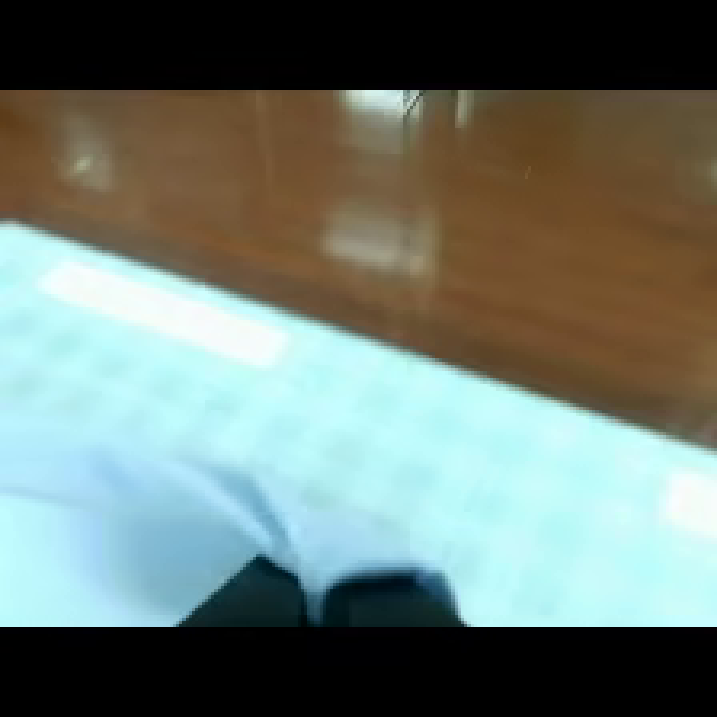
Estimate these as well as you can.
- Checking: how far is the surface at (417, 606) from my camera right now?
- about 0.138 meters
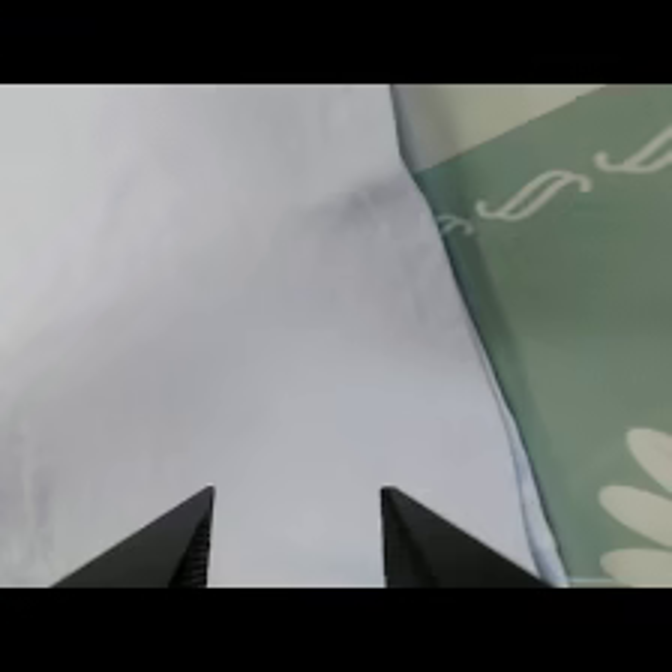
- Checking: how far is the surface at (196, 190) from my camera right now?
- about 0.280 meters
